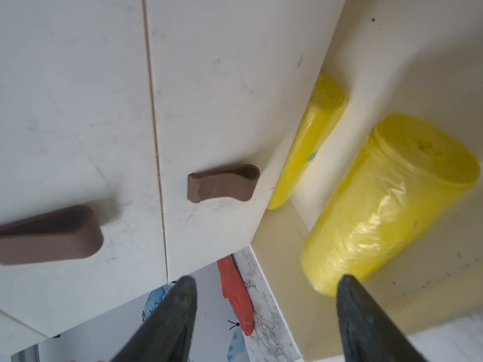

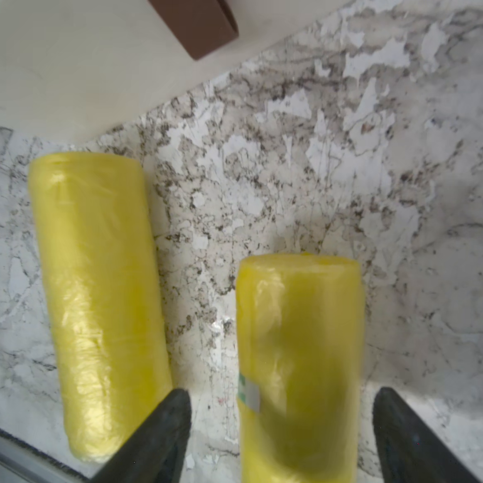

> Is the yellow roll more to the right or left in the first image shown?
right
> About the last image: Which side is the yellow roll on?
left
